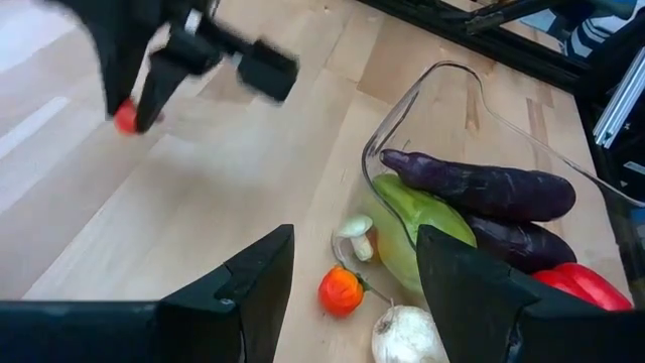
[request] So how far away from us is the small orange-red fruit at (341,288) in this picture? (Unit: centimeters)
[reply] 21.7 cm
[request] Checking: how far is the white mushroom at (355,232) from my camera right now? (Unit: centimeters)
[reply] 24.6 cm
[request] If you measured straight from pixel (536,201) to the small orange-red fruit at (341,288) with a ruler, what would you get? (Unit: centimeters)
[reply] 16.0 cm
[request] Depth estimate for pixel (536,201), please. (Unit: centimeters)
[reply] 24.2 cm
